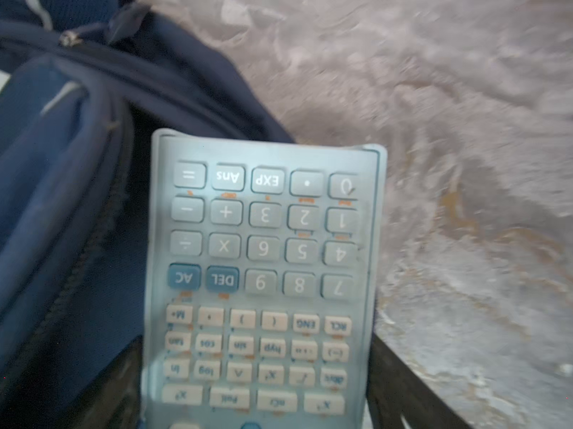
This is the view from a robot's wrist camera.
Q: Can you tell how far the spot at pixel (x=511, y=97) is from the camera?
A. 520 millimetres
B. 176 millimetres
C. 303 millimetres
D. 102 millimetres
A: B.
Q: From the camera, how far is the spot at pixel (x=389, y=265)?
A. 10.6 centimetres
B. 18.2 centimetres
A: B.
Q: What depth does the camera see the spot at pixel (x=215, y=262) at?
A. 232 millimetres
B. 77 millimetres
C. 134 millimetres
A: B.
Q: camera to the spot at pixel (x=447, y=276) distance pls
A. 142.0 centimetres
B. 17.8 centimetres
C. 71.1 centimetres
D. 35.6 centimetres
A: B.
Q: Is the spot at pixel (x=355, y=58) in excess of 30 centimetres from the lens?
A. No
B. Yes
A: A.
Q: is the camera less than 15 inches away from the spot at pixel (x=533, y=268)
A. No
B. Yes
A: B.
